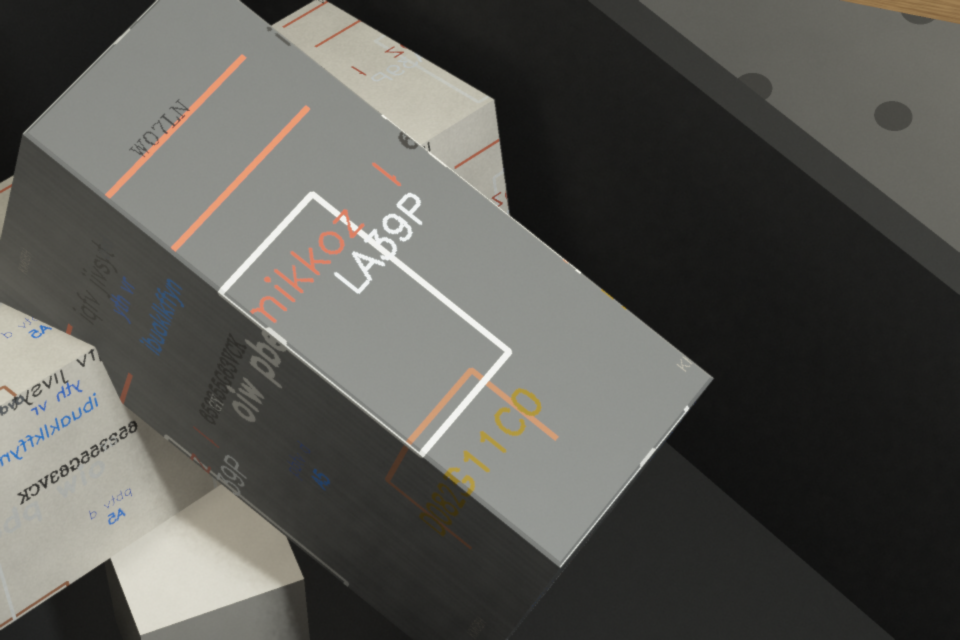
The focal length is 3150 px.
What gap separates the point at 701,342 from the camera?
87.9 centimetres

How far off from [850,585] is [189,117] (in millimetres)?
262

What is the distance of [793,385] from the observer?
85.3 centimetres

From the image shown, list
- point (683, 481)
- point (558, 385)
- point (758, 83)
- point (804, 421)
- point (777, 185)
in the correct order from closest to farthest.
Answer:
point (558, 385) → point (777, 185) → point (804, 421) → point (683, 481) → point (758, 83)

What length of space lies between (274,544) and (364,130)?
0.465ft

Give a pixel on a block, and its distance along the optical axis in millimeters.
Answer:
(209, 578), 840 millimeters

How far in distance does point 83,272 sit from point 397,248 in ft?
0.268

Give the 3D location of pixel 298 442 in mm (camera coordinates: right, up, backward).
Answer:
(-44, -30, -763)

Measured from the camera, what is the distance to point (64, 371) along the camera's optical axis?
0.796m

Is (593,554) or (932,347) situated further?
(593,554)

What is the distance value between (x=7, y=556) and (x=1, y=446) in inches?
1.37

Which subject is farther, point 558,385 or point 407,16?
point 407,16

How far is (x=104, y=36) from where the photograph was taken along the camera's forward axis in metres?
0.946

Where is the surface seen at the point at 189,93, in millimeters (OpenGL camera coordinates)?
(-69, 54, -748)

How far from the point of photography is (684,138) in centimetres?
81.8

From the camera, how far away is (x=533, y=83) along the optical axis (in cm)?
86.4

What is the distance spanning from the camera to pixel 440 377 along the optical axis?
0.734m

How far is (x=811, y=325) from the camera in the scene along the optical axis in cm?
82.6
